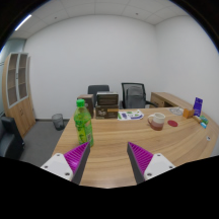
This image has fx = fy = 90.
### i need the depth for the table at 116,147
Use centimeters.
35.3

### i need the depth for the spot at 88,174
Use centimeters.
22.5

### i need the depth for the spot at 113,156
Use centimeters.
30.6

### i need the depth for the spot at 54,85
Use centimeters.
161.1

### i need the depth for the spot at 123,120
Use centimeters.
57.1

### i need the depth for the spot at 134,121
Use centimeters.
55.5

